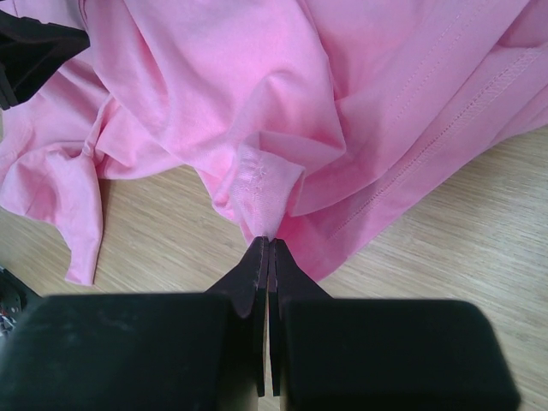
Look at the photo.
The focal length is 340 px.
The distance between the lens and point x=338, y=181 is 0.201 m.
From where the picture was taken, point x=451, y=111 is about 0.181 m away.
From the viewpoint of this photo, point x=504, y=36 is 0.166 m away.
In this image, the depth of point x=22, y=58 is roughly 0.224 m.
The distance between the lens and point x=300, y=65 is 0.200 m.
Of point x=170, y=23 and point x=181, y=265, the camera is farther from point x=181, y=265.
The distance from point x=338, y=181 to point x=451, y=111 is 0.072 m.
